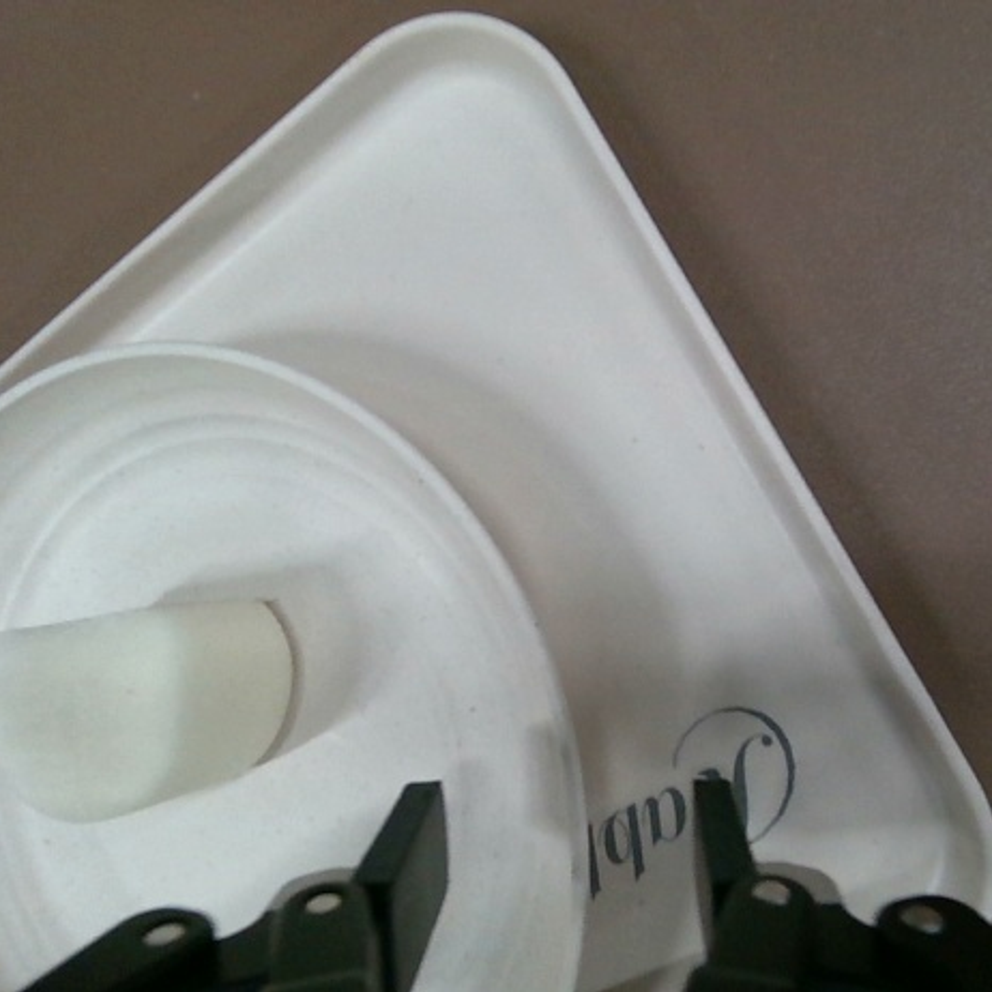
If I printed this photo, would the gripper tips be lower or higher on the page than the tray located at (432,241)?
In the photo, the gripper tips appear lower than the tray located at (432,241).
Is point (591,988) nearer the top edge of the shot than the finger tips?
No.
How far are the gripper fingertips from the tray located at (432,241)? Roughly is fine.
Something like 0.13 metres.
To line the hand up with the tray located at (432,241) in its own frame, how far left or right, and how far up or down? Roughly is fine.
The alignment correction needed for the tray located at (432,241) in the gripper's own frame is 0.03 metres to the left and 0.12 metres up.
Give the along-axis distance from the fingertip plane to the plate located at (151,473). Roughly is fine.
About 0.04 metres along the axis.
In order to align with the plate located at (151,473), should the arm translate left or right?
Should be left.
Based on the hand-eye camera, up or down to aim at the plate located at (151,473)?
It has to go up to point at the plate located at (151,473).
